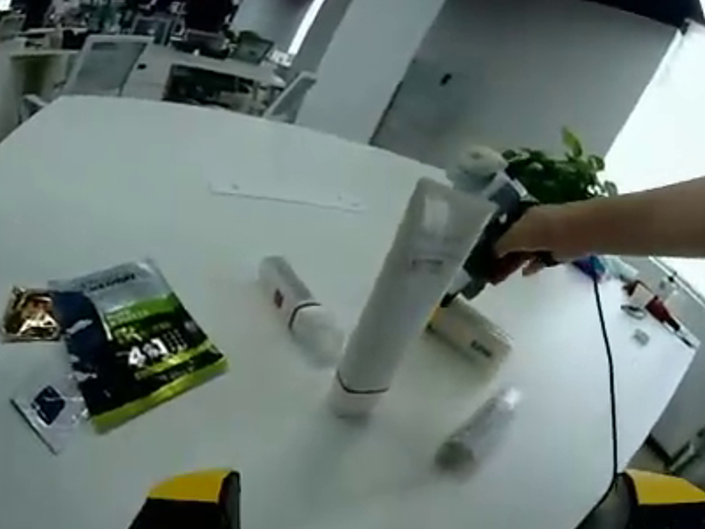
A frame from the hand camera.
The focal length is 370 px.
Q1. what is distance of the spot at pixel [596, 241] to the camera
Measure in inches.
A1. It's roughly 11.0 in from the lens.

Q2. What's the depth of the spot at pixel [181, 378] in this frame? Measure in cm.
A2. Roughly 24.7 cm from the viewpoint.

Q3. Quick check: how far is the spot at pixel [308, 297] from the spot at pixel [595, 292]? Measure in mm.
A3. It comes to 916 mm.

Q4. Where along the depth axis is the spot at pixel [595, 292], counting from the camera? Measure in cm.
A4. The camera is 89.5 cm from the spot at pixel [595, 292].

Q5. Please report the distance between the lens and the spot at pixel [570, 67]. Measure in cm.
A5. 229.8 cm.

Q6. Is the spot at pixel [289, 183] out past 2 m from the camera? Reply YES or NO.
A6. NO

